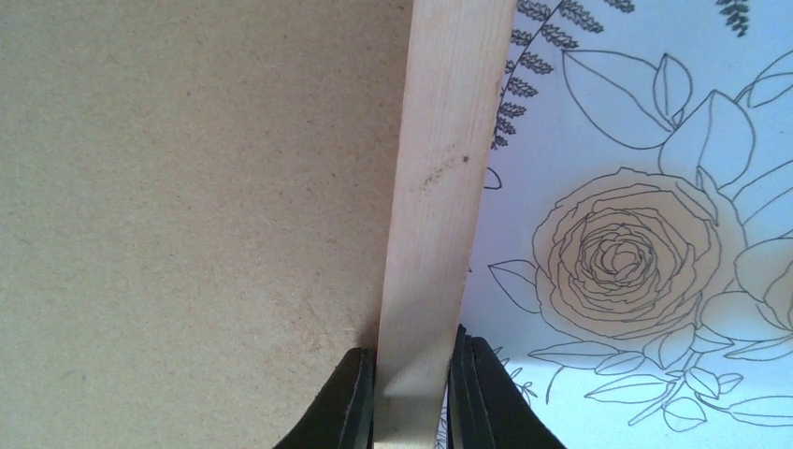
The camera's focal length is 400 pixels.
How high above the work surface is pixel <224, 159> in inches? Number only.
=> 0.0
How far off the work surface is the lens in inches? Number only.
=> 3.3
